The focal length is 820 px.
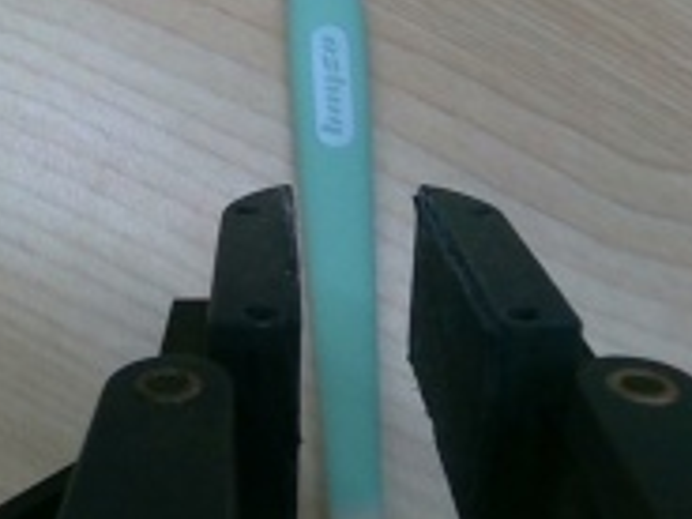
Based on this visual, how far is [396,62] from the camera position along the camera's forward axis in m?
0.166

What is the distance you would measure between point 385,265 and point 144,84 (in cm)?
5.9

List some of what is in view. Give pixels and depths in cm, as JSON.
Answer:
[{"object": "slim mint-green plastic handle", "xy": [332, 107], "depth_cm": 15.7}]

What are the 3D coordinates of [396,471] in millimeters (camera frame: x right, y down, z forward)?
(9, 38, 153)

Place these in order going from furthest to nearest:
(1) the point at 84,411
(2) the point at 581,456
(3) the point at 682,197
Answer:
1. (3) the point at 682,197
2. (1) the point at 84,411
3. (2) the point at 581,456

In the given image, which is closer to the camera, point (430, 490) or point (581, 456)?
point (581, 456)

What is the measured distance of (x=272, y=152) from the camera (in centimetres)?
15.9

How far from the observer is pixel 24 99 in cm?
15.4

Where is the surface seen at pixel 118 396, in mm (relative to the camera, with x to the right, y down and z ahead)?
(-20, 12, 70)

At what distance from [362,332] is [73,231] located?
58 millimetres

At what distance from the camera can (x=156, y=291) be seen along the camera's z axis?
15.1cm

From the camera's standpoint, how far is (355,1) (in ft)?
0.536

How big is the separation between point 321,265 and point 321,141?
0.079 feet

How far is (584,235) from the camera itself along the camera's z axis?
0.541ft

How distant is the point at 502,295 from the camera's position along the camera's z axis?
82 millimetres

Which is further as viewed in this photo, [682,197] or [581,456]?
[682,197]

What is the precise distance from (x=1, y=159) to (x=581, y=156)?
0.376ft

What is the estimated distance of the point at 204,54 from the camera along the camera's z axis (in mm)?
160
